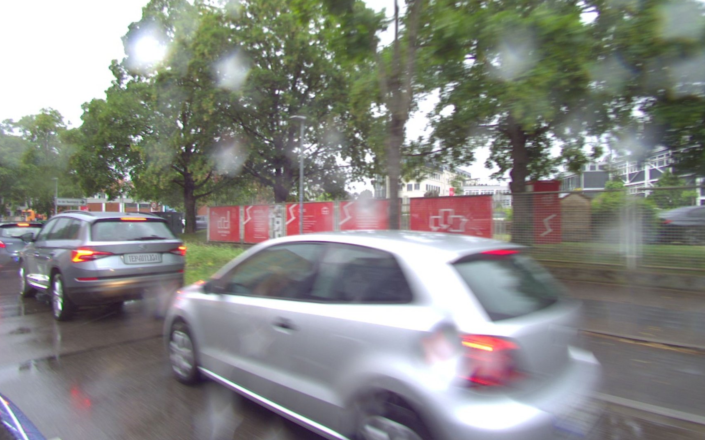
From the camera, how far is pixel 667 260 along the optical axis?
958 centimetres

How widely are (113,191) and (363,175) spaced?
1648 cm

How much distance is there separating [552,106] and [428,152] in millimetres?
5821

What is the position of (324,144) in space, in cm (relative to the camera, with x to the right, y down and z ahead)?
(-145, -377, 2076)

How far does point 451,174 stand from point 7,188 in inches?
1327

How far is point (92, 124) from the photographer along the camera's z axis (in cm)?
1890

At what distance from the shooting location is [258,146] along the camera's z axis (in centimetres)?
1515

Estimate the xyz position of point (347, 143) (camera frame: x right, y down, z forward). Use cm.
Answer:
(-26, -404, 2227)

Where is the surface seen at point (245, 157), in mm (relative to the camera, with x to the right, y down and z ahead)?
(-4080, -2313, 15387)

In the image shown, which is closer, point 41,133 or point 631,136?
point 631,136

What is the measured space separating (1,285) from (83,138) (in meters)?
12.8

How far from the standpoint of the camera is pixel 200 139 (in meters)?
16.5

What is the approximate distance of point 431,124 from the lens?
12.8 m

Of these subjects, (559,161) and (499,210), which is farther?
(559,161)

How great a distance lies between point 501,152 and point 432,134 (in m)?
5.30

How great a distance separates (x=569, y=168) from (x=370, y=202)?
9.37 m

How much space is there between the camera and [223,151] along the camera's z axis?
15.7 metres

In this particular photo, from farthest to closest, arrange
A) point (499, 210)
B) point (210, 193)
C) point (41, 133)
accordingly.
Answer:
point (41, 133), point (210, 193), point (499, 210)

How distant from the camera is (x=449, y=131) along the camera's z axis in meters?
13.9

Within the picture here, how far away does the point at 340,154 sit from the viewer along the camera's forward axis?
2287 cm

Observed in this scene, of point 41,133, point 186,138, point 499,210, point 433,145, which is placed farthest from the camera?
point 41,133

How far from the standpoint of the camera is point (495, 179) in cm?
1690

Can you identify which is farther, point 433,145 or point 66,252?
point 433,145
